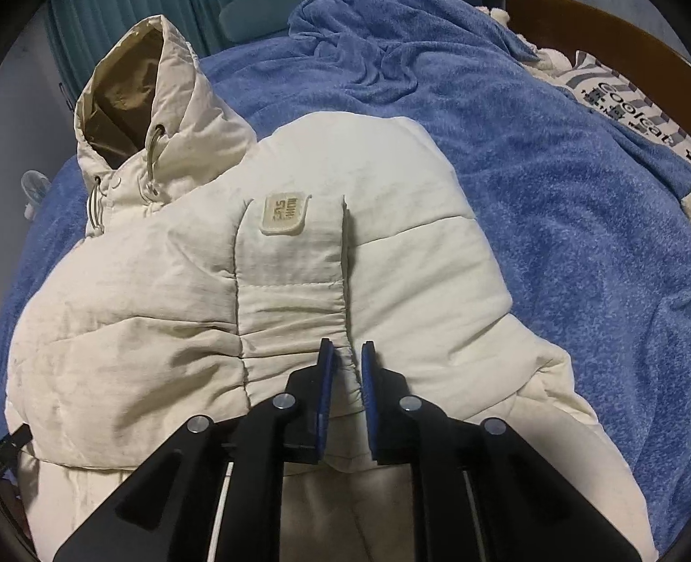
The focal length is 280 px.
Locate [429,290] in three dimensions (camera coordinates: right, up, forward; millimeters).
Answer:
(37, -4, 118)

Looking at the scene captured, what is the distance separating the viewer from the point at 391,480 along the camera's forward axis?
0.291 feet

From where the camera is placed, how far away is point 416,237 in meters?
0.13

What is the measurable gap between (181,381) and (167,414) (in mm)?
20

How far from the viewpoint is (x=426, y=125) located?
0.877 feet

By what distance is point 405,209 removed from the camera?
13.4 centimetres

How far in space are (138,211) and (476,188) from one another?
32.3 cm

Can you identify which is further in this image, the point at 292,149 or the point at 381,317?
the point at 292,149

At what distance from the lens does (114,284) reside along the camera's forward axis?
0.10m

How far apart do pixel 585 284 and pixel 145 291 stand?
0.24 m

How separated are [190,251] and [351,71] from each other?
50.8 centimetres

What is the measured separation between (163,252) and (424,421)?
5.32 inches

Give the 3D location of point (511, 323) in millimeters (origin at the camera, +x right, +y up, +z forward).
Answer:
(74, -19, 106)

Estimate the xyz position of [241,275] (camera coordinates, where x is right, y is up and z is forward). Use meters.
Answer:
(-0.047, 0.003, 0.120)

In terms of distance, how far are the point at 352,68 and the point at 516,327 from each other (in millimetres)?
547

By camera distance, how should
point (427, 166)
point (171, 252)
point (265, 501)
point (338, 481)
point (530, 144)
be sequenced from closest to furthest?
point (265, 501), point (338, 481), point (171, 252), point (427, 166), point (530, 144)

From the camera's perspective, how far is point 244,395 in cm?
10.7

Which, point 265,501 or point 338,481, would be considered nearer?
point 265,501

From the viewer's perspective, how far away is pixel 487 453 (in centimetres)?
5.5

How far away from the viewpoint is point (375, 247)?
13.0cm

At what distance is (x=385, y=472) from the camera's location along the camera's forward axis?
0.299 feet

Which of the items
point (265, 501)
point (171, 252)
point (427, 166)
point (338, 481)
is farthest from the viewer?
point (427, 166)

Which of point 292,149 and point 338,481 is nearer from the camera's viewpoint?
point 338,481
